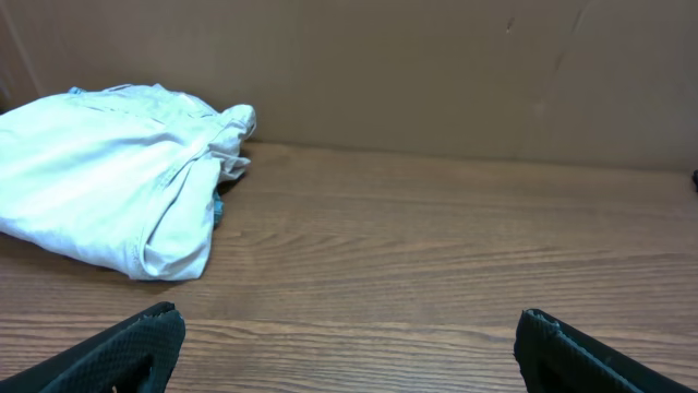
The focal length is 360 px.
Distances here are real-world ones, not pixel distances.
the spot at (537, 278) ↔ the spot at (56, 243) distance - 45.5 centimetres.
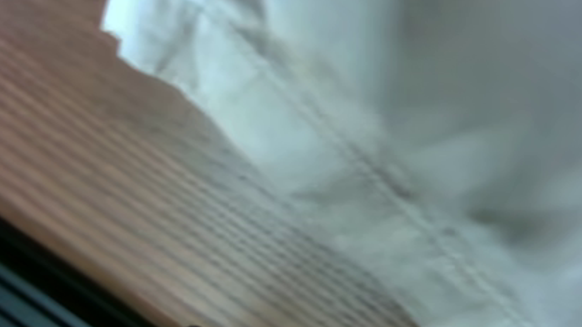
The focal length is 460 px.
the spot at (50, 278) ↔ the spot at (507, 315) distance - 19.3 centimetres.
